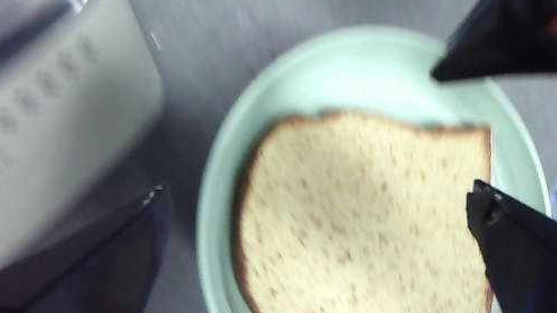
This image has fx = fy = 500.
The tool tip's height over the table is 26.3 cm.
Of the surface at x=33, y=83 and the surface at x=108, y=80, the surface at x=108, y=80 is lower.
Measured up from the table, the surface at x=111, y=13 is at 14.6 cm.
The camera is 39.5 cm above the table.
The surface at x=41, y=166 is 7.8 cm above the table.
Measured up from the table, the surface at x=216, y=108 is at 0.0 cm.
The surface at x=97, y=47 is 13.7 cm above the table.
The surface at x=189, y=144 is 0.0 cm above the table.
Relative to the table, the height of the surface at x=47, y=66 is 15.4 cm.
